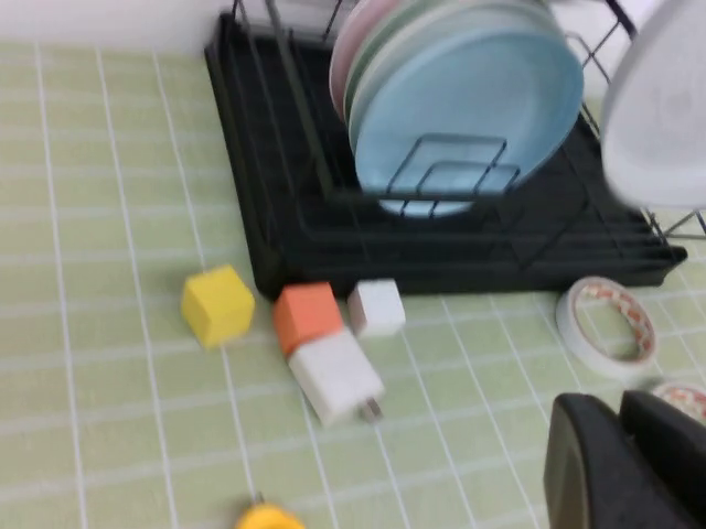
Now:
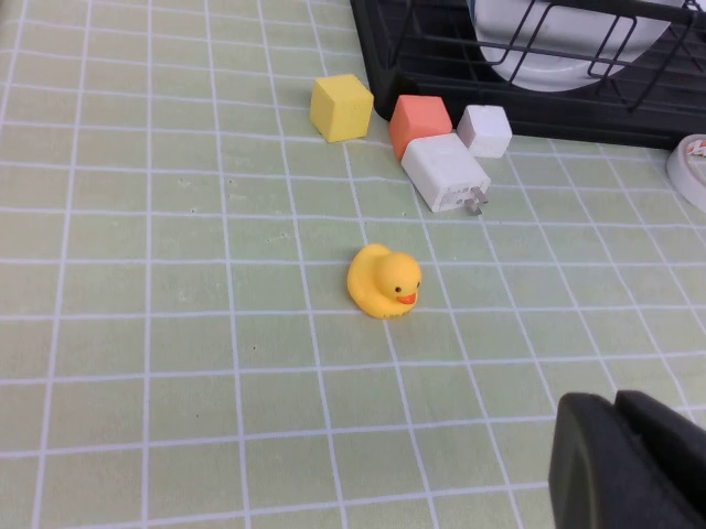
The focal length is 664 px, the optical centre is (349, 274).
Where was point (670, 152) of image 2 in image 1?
[558, 297]
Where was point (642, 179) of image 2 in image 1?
[533, 336]
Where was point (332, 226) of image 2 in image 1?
[211, 471]
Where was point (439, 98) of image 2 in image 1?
[327, 285]
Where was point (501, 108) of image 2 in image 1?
[393, 282]
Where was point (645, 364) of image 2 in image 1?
out of view
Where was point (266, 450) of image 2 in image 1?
out of view
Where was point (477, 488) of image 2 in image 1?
out of view
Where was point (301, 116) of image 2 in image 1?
[171, 309]
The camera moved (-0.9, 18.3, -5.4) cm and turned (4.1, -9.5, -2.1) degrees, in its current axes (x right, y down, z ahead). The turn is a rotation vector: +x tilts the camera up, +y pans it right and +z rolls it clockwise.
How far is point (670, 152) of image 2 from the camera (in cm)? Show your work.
Match in image 1: (558, 297)
Lens distortion: small
Without the rotation = (558, 297) rotated by (-4.1, 9.5, 2.1) degrees = (687, 359)
Shift in y = 359 - 152 = 207 px
Pixels from centre = 359 - 274 = 85 px
Depth = (focal length * move down - pixels from centre * move ahead) / shift = (664 * 18.3 - 85 * (-5.4)) / 207 = (12151.2 - (-459)) / 207 = 12610.2 / 207 = 60.9 cm
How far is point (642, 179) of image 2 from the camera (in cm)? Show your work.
Match in image 1: (533, 336)
Lens distortion: small
Without the rotation = (533, 336) rotated by (-4.1, 9.5, 2.1) degrees = (658, 399)
Shift in y = 399 - 179 = 220 px
Pixels from centre = 399 - 274 = 125 px
Depth = (focal length * move down - pixels from centre * move ahead) / shift = (664 * 18.3 - 125 * (-5.4)) / 220 = (12151.2 - (-675)) / 220 = 12826.2 / 220 = 58.3 cm
